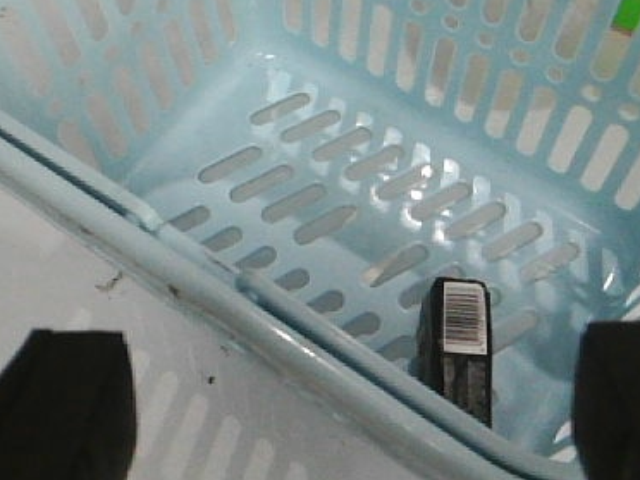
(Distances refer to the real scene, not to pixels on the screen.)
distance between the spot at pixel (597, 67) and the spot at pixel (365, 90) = 14.7 centimeters.
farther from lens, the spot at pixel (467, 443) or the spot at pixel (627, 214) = The spot at pixel (627, 214).
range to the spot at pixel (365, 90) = 48.4 centimeters.
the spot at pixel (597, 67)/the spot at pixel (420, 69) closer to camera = The spot at pixel (597, 67).
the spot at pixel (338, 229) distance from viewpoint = 45.1 centimeters.
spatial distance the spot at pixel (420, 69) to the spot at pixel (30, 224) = 22.5 centimeters.
